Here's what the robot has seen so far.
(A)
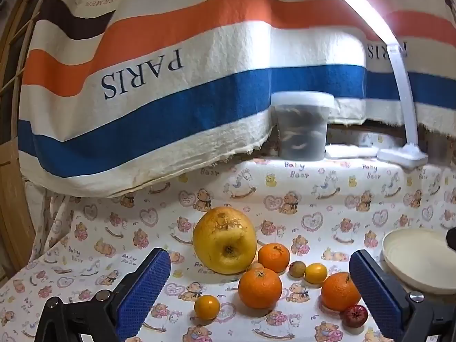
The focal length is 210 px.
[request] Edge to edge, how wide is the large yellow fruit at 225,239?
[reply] 8.6cm
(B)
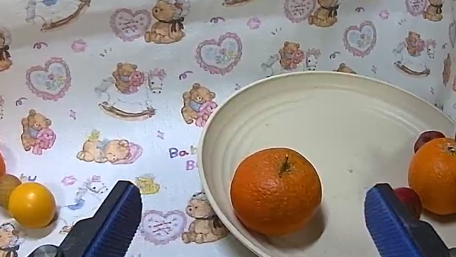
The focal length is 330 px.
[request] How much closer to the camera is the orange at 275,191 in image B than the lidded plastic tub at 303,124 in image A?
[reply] 14.7cm
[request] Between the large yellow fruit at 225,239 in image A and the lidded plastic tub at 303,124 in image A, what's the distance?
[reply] 20.0cm
